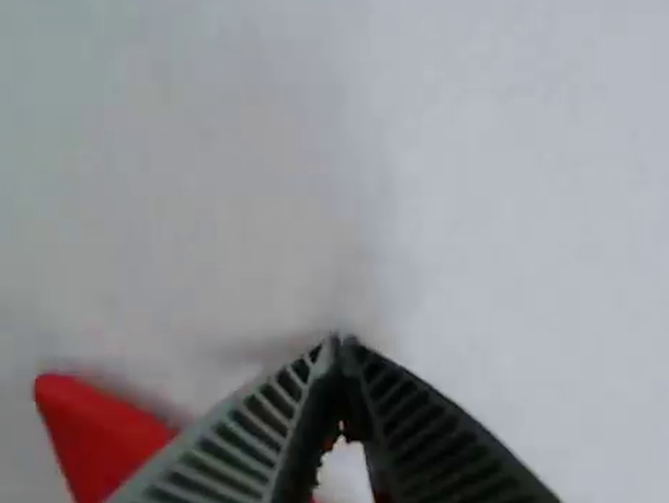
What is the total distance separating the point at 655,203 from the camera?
0.417 ft

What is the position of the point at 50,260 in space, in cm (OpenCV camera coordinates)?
(-5.5, 0.2, 12.8)

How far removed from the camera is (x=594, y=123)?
123 mm

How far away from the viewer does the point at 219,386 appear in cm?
13.5

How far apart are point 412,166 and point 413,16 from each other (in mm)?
28

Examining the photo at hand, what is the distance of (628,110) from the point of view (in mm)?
123

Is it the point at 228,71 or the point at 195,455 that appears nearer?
the point at 195,455

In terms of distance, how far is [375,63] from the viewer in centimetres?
12.0

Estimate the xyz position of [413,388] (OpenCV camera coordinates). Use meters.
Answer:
(0.014, 0.023, 0.110)

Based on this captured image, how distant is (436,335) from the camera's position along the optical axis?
0.132 metres

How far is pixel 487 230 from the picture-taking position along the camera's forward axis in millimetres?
128

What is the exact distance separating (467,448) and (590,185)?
0.061 m

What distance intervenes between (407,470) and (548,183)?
0.064 m

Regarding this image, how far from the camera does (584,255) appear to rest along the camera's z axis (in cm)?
12.9

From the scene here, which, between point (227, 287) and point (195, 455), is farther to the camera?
point (227, 287)

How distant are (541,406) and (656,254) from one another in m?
0.040

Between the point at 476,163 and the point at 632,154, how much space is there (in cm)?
3.2

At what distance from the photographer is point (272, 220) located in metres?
0.127

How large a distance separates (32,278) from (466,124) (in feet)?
0.293

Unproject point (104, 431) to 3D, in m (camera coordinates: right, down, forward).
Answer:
(-0.046, 0.036, 0.135)
